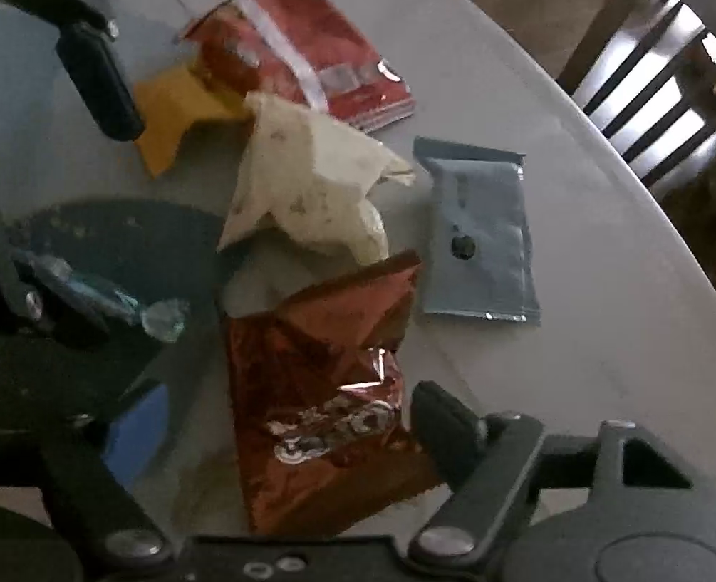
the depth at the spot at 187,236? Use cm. roughly 22.2 centimetres
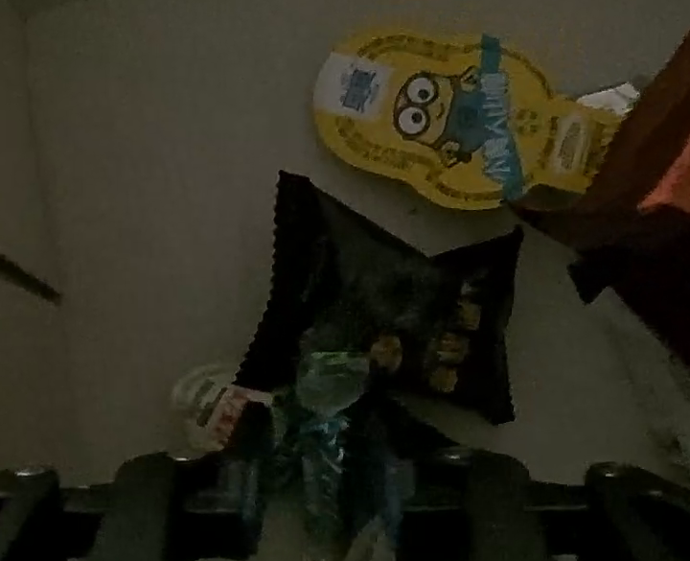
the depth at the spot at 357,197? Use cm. roughly 21.0 centimetres
